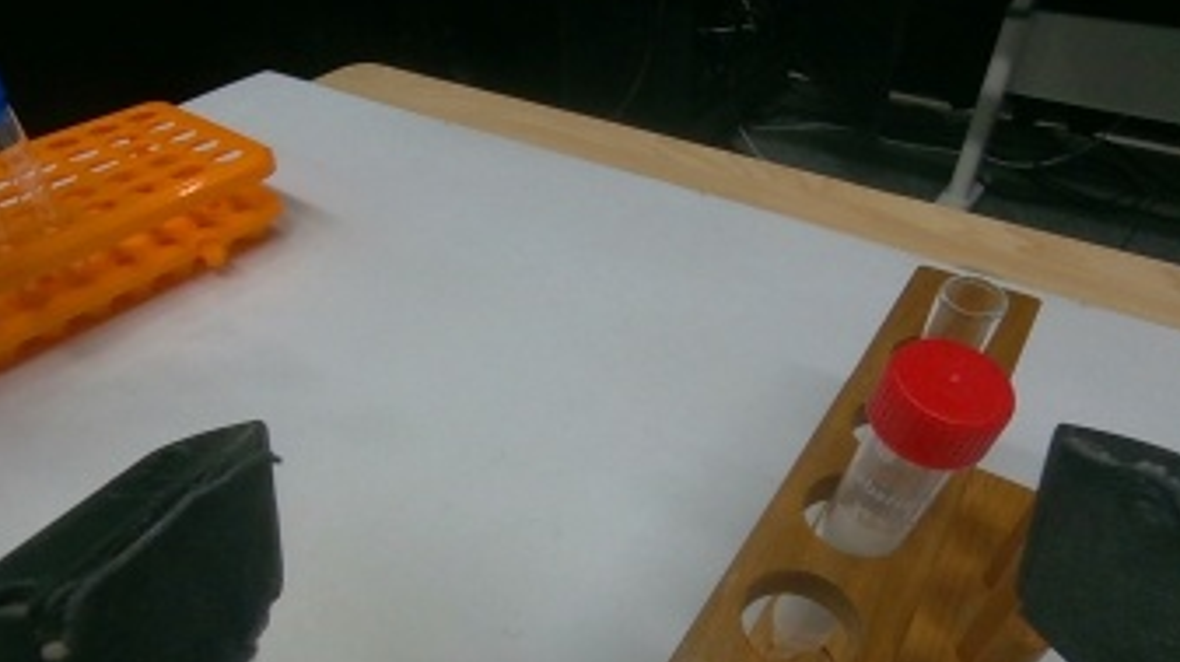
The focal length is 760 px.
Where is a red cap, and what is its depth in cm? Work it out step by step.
Location: (940, 411)
Edge pixels: (883, 375), (998, 433)
Size in pixels = √((998 − 883)² + (433 − 375)²) = 129 px
True size ≈ 1.9 cm
Distance from the camera = focal length × true size / size in pixels = 760 × 1.9 / 129 = 11.2 cm
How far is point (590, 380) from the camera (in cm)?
32.5
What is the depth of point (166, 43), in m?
1.104
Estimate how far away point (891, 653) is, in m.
0.138
